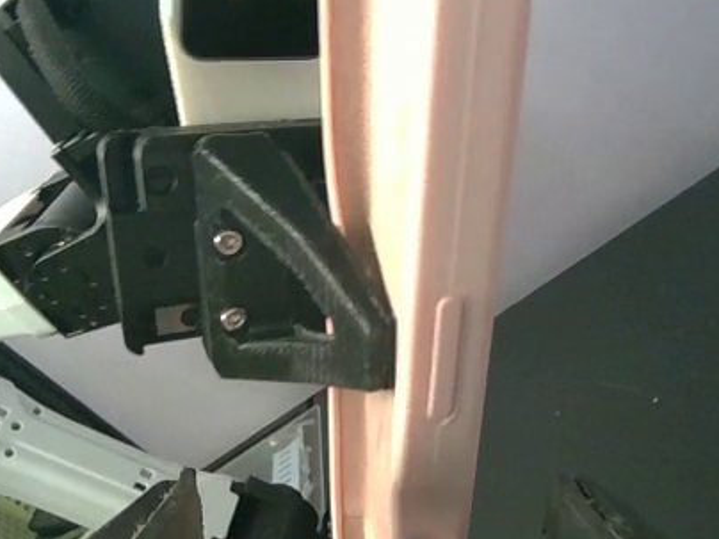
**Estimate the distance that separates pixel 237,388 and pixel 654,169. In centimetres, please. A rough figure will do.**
52 cm

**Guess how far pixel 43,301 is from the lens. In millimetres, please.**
312 mm

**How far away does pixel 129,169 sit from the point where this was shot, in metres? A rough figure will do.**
0.19 m

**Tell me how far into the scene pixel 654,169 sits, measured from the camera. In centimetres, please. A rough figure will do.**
71 cm

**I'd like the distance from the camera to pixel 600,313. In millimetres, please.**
629 mm

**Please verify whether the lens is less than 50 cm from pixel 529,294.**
no

